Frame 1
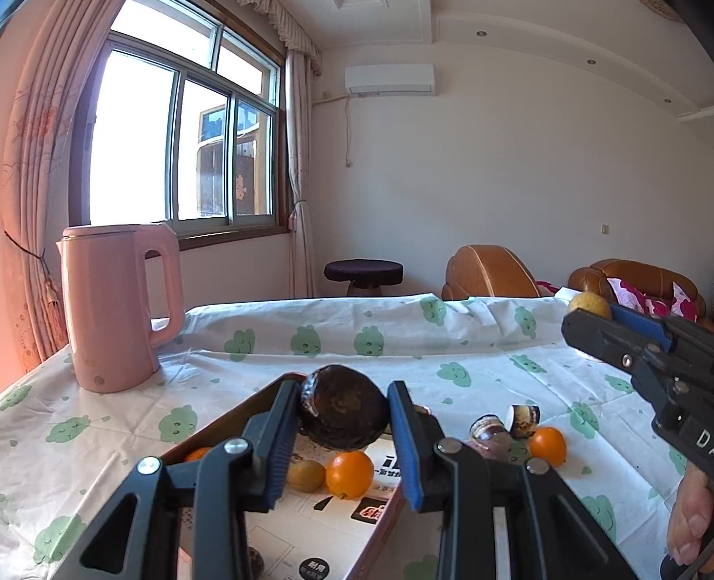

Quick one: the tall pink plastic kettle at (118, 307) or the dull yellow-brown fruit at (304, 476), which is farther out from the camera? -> the tall pink plastic kettle
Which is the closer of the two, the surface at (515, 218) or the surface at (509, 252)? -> the surface at (509, 252)
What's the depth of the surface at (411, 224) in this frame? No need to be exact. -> 8 ft
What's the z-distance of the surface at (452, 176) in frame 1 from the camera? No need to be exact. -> 8 ft
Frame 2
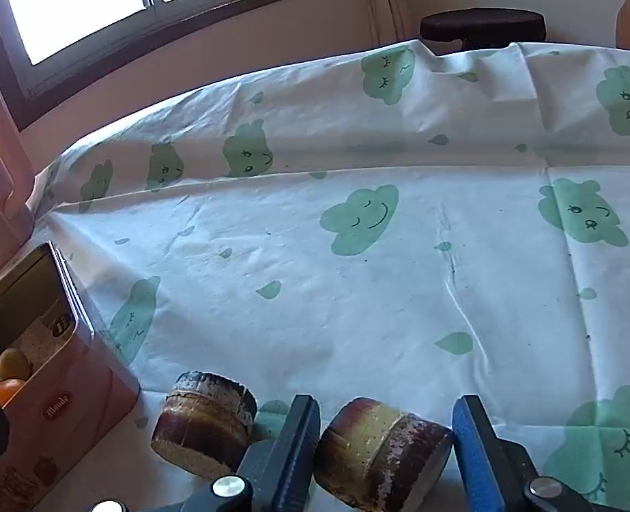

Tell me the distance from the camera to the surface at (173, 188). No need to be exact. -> 1 ft
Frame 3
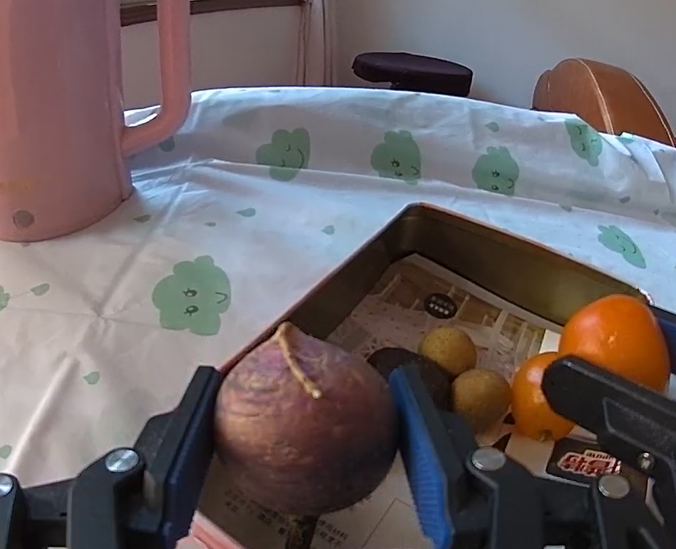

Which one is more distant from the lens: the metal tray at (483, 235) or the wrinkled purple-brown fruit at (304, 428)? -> the metal tray
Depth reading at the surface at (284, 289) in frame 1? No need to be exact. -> 8 ft
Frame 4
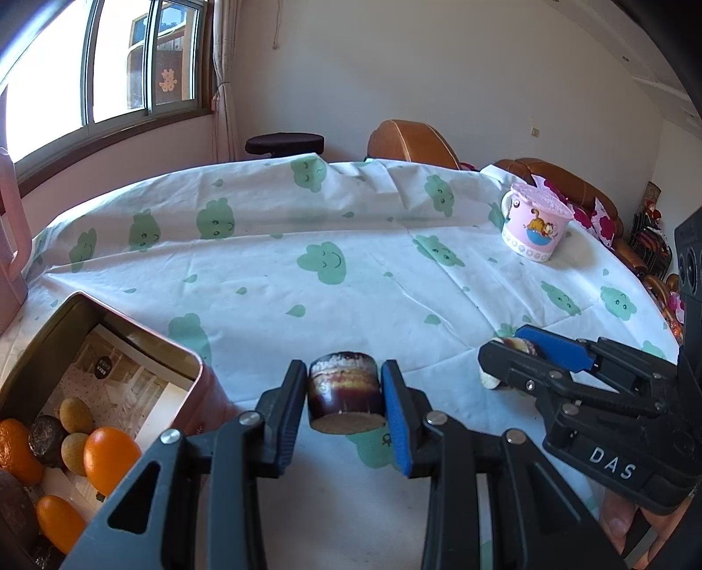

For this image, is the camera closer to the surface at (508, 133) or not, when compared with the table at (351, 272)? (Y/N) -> N
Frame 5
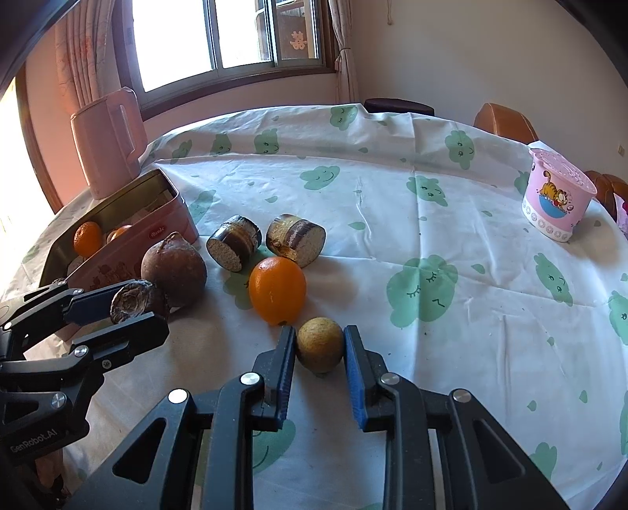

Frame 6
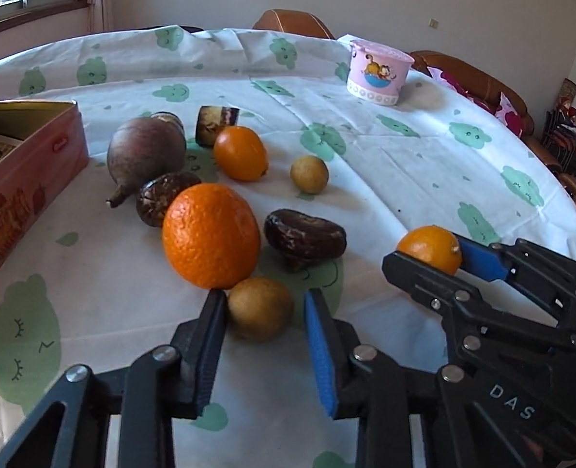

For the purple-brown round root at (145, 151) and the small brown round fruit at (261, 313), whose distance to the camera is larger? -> the purple-brown round root
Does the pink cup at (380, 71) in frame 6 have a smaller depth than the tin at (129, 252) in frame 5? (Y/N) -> N
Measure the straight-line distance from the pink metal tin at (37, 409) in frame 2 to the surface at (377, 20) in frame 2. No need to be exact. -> 8 ft
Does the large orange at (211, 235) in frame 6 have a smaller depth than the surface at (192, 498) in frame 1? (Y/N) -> N
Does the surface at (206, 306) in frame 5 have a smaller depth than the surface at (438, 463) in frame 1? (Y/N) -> N
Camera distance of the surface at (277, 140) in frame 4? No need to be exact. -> 5 ft
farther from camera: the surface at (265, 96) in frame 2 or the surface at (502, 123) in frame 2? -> the surface at (265, 96) in frame 2
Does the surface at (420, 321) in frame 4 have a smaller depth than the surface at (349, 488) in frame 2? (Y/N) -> N
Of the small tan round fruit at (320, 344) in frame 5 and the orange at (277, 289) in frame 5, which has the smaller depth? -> the small tan round fruit
